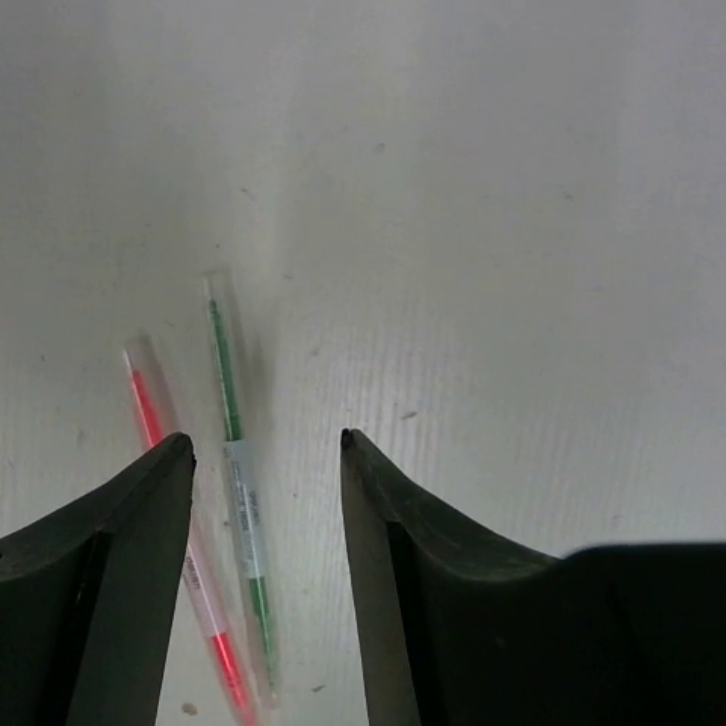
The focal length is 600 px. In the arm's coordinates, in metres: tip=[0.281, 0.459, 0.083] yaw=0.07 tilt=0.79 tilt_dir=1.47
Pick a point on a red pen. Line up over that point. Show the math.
Red pen: at (152, 400)
Spot straight below the gripper: (246, 410)
Gap right in the picture ≈ -0.031 m
Gap up in the picture ≈ 0.004 m
Picture right, in the arm's axes = (cos(yaw), sin(yaw)) = (cos(0.07), sin(0.07)) = (0.998, 0.070)
Picture up, in the arm's axes = (-sin(yaw), cos(yaw)) = (-0.070, 0.998)
Move = gap right · picture right + gap up · picture up = -0.031 · (0.998, 0.070) + 0.004 · (-0.070, 0.998) = (-0.031, 0.002) m
Target = tip + move = (0.281, 0.459) + (-0.031, 0.002) = (0.250, 0.461) m
Distance to move = √((-0.031)² + 0.002²) = 0.031 m
Lined up before the move (within 0.02 m)? 0.031 ≥ 0.02, so no
